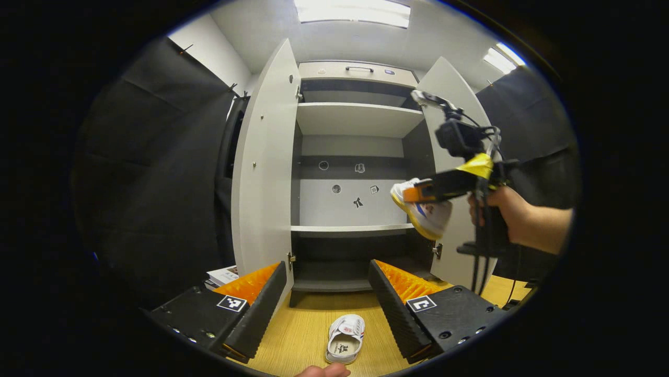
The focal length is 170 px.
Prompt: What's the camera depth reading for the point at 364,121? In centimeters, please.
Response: Roughly 59.7 cm

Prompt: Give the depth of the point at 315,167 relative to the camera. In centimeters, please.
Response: Roughly 71.7 cm

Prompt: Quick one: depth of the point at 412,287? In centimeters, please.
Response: Roughly 9.0 cm

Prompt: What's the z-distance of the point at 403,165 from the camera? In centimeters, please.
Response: Roughly 71.8 cm

